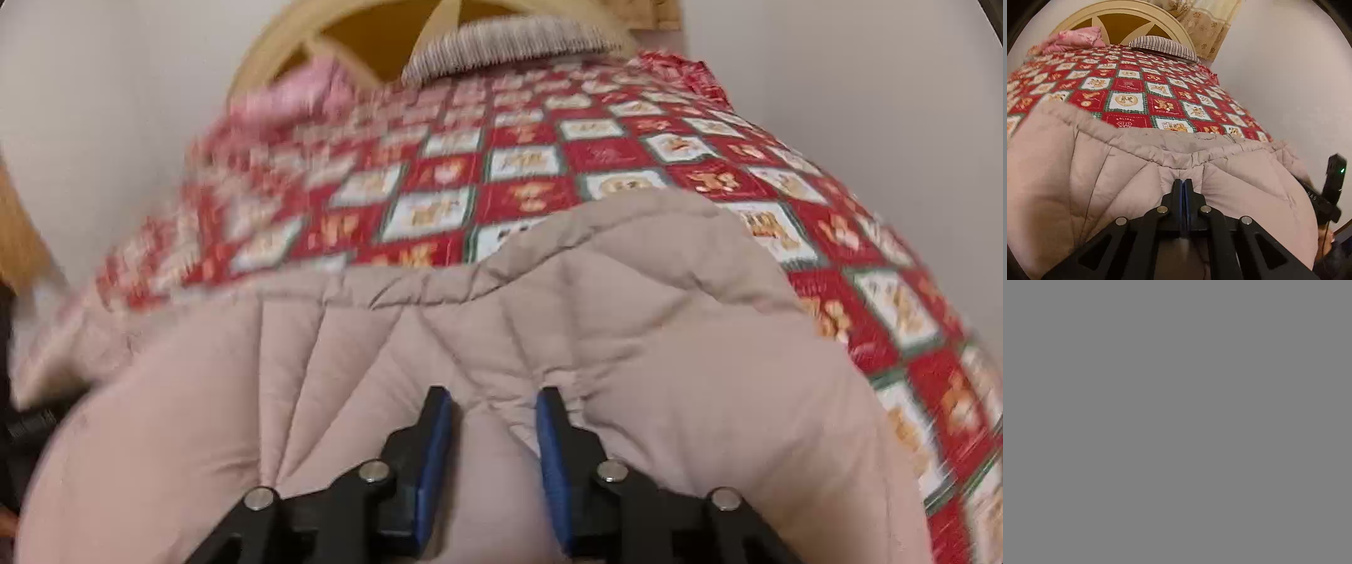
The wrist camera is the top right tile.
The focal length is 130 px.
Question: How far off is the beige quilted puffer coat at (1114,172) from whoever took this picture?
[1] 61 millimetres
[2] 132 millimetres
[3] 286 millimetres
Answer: 2

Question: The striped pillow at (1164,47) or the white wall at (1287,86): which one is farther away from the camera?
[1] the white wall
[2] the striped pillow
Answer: 1

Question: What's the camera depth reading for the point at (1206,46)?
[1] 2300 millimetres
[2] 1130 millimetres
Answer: 2

